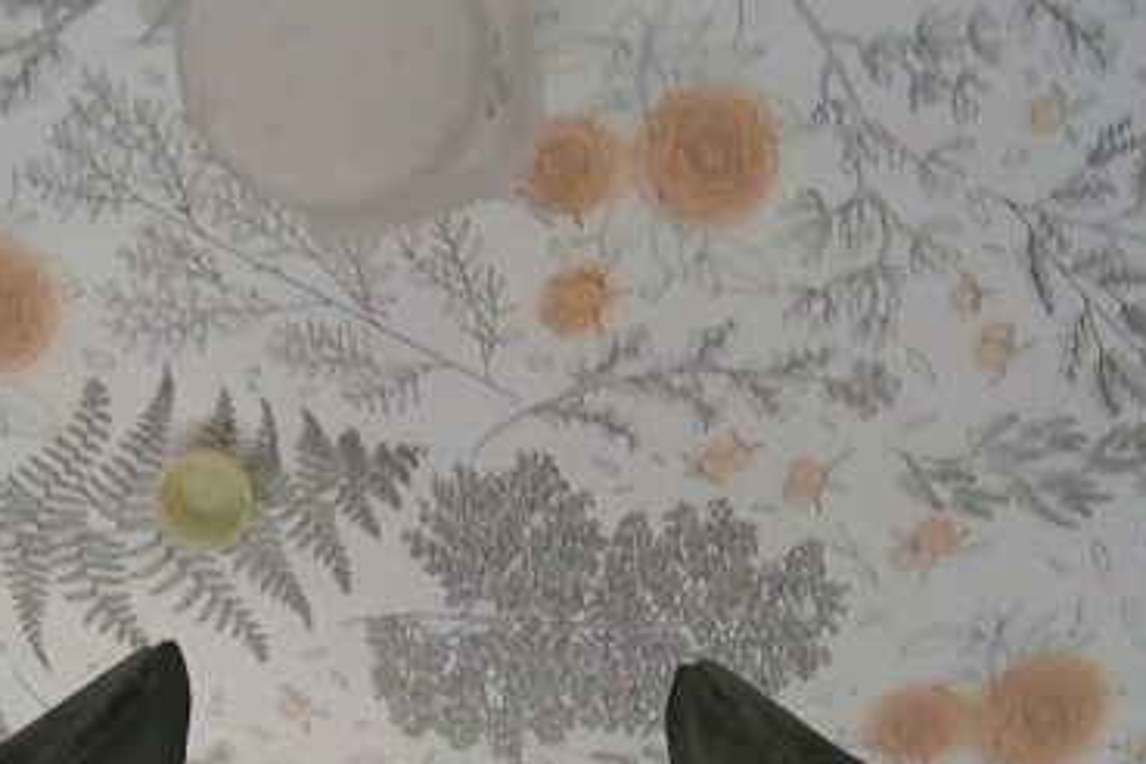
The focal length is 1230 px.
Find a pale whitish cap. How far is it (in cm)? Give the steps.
Location: (333, 41)
Edges: (178, 46), (486, 46)
Apparent size = 486 - 178 = 308 px
True size: about 3.8 cm
Depth = focal length * true size / apparent size = 1230 * 3.8 / 308 = 15.2 cm
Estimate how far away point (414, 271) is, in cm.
36.2
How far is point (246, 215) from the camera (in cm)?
35.6
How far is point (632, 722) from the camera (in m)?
0.41
